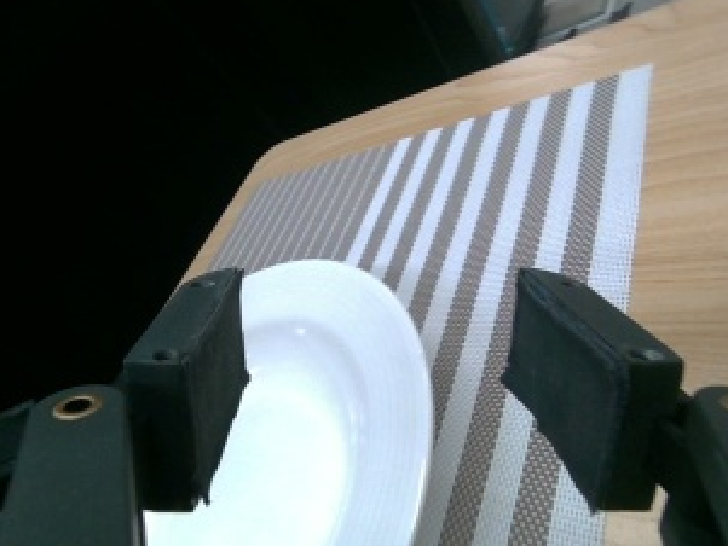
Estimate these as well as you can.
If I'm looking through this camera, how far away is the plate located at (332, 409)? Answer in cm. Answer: 23.2 centimetres
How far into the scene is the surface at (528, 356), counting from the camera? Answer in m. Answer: 0.099 metres
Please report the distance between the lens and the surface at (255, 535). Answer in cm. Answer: 21.4 centimetres
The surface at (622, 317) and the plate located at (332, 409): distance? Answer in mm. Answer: 166 millimetres
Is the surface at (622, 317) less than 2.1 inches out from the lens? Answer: No
